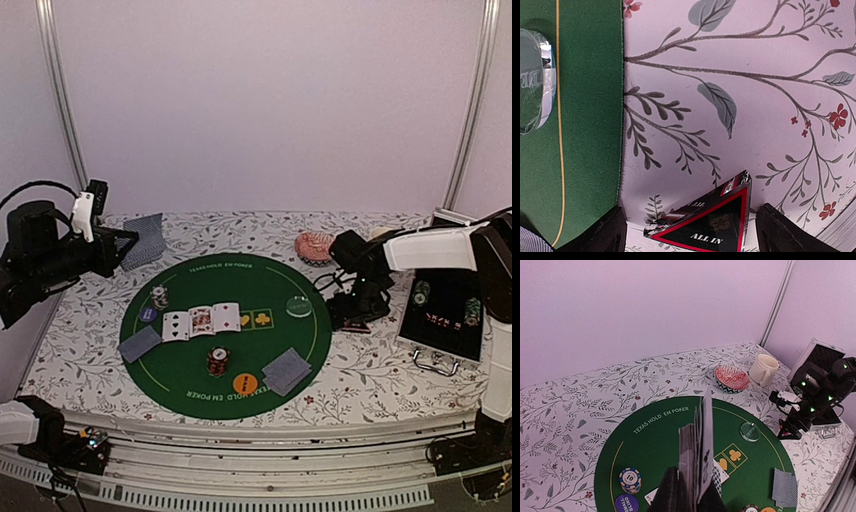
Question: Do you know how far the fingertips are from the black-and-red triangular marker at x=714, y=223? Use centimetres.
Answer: 1.5 cm.

